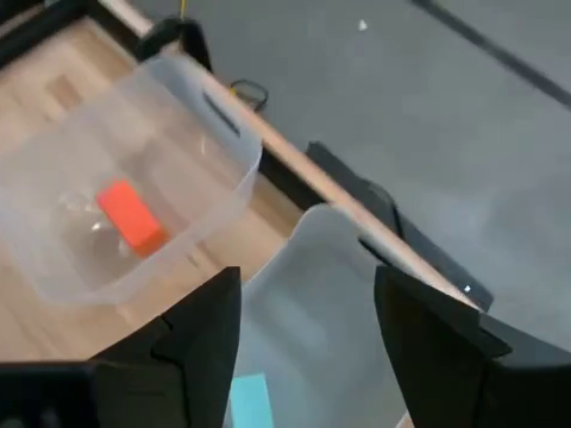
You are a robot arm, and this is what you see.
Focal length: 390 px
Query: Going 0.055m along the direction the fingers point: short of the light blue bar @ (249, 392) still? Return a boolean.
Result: true
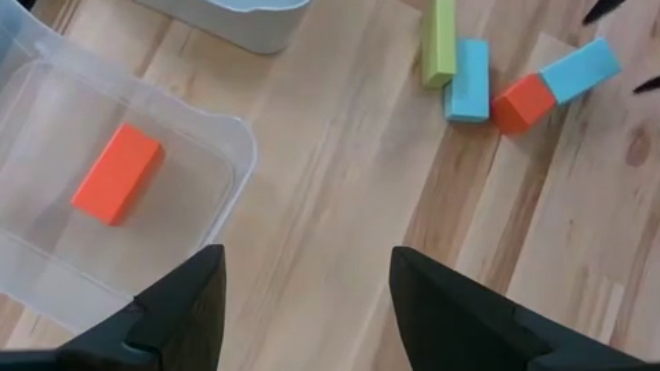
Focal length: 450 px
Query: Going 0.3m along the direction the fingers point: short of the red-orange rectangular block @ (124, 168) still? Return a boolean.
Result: false
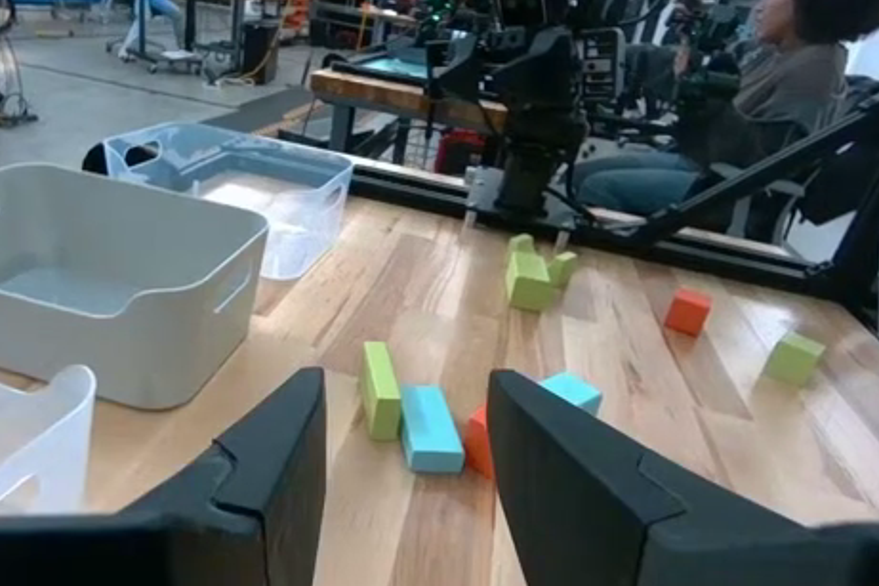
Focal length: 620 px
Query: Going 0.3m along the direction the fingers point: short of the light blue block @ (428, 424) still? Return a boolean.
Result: false
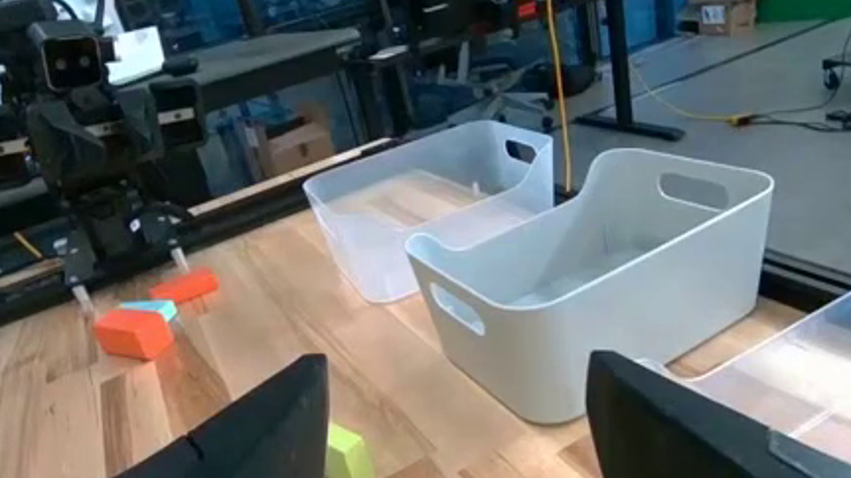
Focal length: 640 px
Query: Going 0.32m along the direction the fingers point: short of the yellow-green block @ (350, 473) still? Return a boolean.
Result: false
